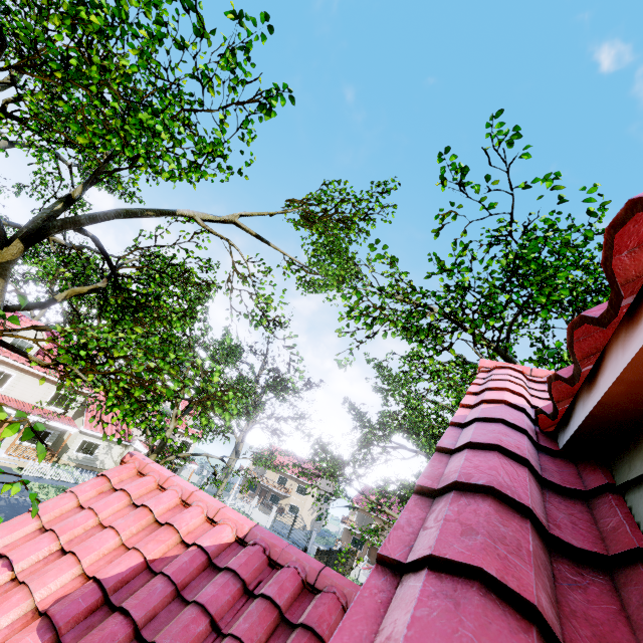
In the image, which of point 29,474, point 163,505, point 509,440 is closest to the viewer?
point 509,440

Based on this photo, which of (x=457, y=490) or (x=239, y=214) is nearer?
(x=457, y=490)

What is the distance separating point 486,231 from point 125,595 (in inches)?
609

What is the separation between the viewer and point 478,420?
6.61 feet

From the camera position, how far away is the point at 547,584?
0.93 meters

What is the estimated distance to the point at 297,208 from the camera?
27.1 feet

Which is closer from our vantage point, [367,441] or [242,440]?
[367,441]

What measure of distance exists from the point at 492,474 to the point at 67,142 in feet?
97.5

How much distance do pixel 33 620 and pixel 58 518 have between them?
53.2 inches

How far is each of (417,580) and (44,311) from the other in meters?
69.3

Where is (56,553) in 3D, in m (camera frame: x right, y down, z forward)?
(-3.11, 2.72, 3.78)

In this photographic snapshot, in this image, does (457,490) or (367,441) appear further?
(367,441)

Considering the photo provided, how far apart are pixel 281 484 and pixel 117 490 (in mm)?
55800

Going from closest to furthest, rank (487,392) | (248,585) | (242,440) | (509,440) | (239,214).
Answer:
(509,440)
(487,392)
(248,585)
(239,214)
(242,440)

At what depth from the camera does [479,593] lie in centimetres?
83

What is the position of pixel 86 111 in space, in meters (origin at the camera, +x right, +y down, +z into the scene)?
(-3.11, -2.79, 4.26)

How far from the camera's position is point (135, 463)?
527cm

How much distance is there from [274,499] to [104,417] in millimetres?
32627

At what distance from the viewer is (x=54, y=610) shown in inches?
122

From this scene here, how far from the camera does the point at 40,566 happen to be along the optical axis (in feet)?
11.9

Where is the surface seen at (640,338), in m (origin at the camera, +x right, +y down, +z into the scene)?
(0.91, 0.05, 0.92)

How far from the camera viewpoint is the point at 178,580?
342 centimetres

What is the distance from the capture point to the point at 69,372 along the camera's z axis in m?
4.66
